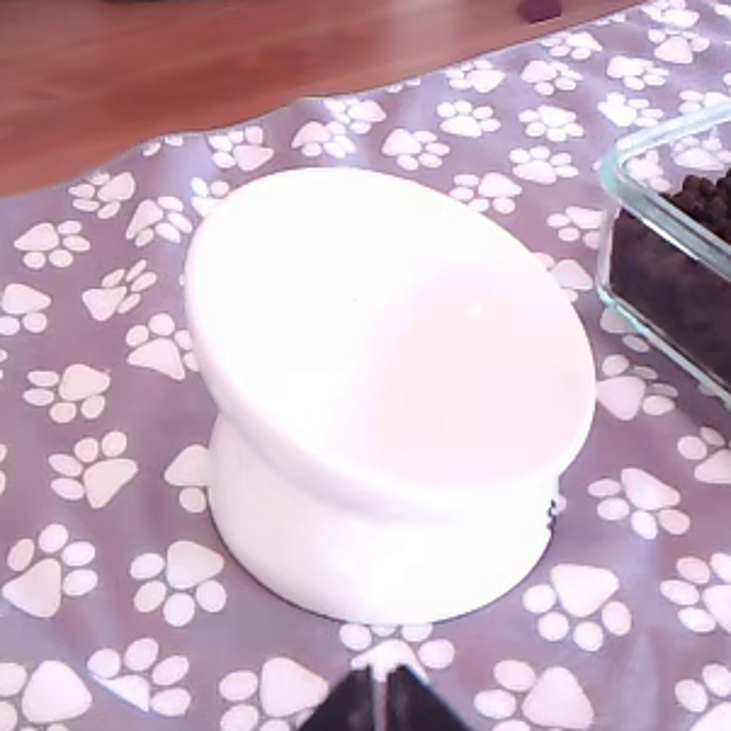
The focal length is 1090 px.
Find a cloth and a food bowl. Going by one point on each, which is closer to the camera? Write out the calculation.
Cloth: pixel (49, 299), depth ≈ 44.1 cm
Food bowl: pixel (375, 387), depth ≈ 35.5 cm
Comparison: 35.5 < 44.1
Closer to the camera: food bowl
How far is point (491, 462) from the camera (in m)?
0.317
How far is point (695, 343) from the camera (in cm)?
41.3
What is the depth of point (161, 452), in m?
0.385
